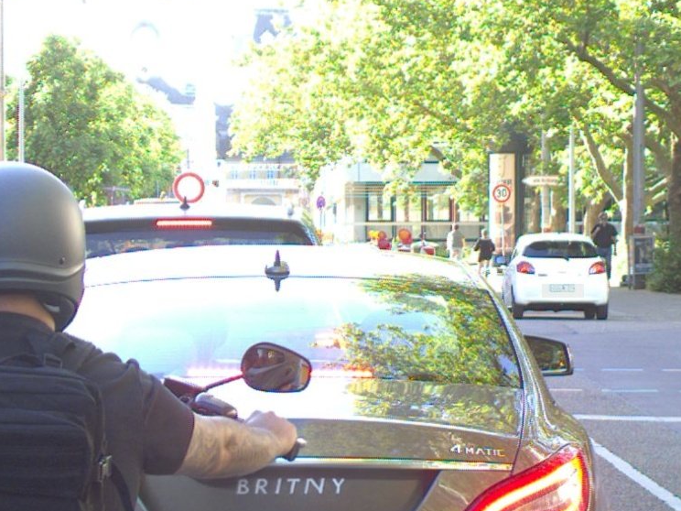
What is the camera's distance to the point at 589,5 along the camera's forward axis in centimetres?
7803

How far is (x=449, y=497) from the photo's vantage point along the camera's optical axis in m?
7.91

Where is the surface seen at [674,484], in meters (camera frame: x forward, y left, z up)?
(18.38, -1.96, -1.34)

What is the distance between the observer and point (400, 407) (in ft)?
26.6

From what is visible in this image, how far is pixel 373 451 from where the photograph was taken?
7.95 m

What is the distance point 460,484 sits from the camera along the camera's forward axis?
26.1 ft

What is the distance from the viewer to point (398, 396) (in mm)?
8095

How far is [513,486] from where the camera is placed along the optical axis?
26.3 feet

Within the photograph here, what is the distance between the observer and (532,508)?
8043mm

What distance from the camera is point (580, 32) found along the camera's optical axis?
71.6 meters
